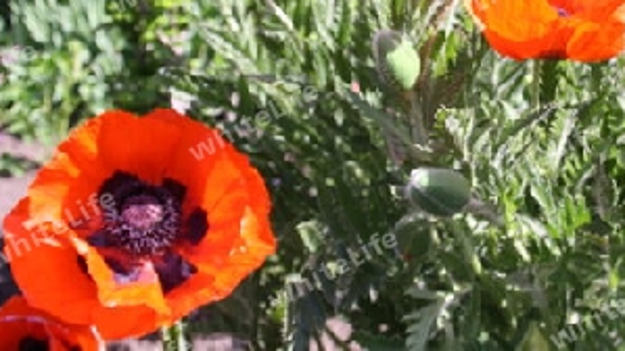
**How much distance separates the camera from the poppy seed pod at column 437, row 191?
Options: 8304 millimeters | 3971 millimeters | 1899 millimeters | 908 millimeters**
908 millimeters

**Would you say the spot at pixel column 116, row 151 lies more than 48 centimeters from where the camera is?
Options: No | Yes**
Yes

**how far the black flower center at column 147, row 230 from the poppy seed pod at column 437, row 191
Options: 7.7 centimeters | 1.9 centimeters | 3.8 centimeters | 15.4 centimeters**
15.4 centimeters

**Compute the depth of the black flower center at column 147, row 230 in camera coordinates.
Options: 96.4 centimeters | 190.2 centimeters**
96.4 centimeters

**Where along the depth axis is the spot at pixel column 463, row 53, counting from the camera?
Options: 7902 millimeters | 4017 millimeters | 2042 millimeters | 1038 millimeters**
1038 millimeters

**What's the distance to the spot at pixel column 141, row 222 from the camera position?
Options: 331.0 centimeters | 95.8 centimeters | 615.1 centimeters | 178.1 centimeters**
95.8 centimeters

